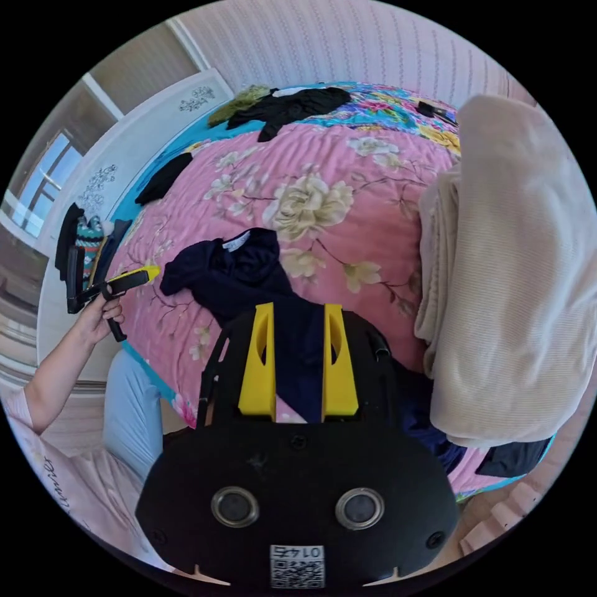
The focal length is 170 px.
I'm trying to tell which is farther from the camera, point (435,310) or point (414,247).
1. point (435,310)
2. point (414,247)
Answer: 2
I'm trying to tell which is farther from the camera, point (229,397) or point (240,164).
1. point (229,397)
2. point (240,164)
Answer: 2
How far is point (347,438) from where the picture was taken?
1. 1.7 in
2. 0.9 in
3. 6.1 in
4. 3.3 in
Answer: 1
